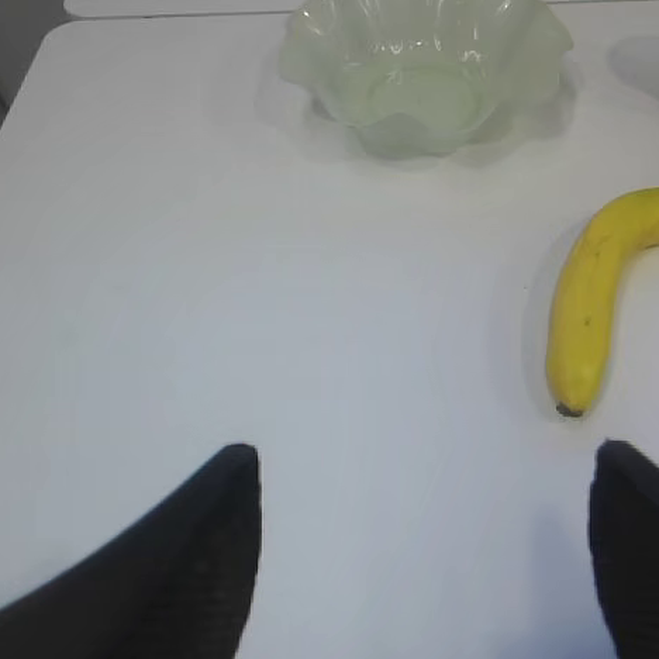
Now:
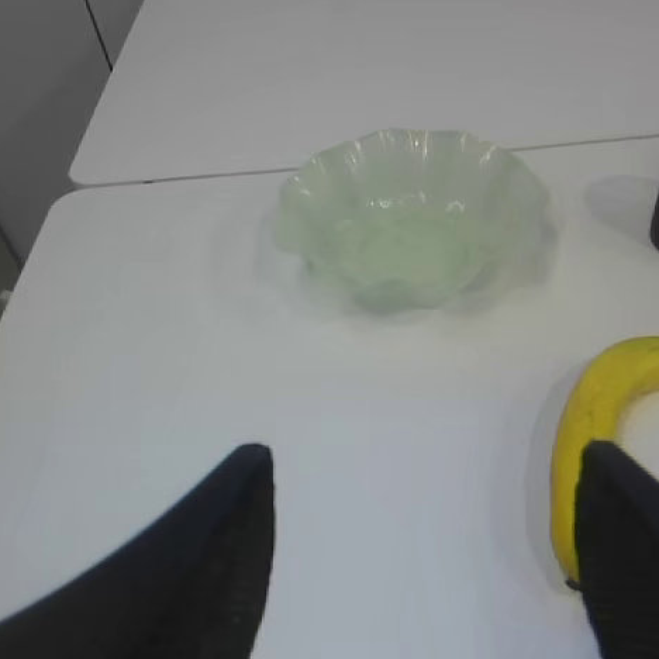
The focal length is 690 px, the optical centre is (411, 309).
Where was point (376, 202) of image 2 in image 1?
[388, 47]
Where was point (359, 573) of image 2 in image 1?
[356, 394]
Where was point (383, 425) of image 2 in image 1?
[385, 264]
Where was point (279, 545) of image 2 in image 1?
[277, 366]
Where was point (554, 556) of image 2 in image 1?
[549, 389]
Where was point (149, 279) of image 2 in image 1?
[149, 112]
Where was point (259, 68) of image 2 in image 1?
out of view
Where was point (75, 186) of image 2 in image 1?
[70, 17]
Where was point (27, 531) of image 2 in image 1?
[25, 340]
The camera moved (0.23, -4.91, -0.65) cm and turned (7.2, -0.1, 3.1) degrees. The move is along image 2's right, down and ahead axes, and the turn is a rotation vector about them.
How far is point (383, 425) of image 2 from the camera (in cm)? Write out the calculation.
Same point in image 1: (385, 264)
Lens distortion: small
With the camera's turn undone = (385, 264) rotated by (-7.2, 0.1, -3.1) degrees = (386, 352)
Shift in y = 352 - 425 = -73 px
Pixels from centre = 352 - 309 = 43 px
Depth = (focal length · move down - pixels from centre · move ahead) / shift = (690 · (-4.91) - 43 · (-0.65)) / (-73) = (-3387.9 - (-27.95)) / (-73) = -3359.95 / (-73) = 46.0 cm
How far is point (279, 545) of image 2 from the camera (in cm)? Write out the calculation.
Same point in image 1: (277, 366)
Lens distortion: small
With the camera's turn undone = (277, 366) rotated by (-7.2, 0.1, -3.1) degrees = (281, 462)
Shift in y = 462 - 545 = -83 px
Pixels from centre = 462 - 309 = 153 px
Depth = (focal length · move down - pixels from centre · move ahead) / shift = (690 · (-4.91) - 153 · (-0.65)) / (-83) = (-3387.9 - (-99.45)) / (-83) = -3288.45 / (-83) = 39.6 cm
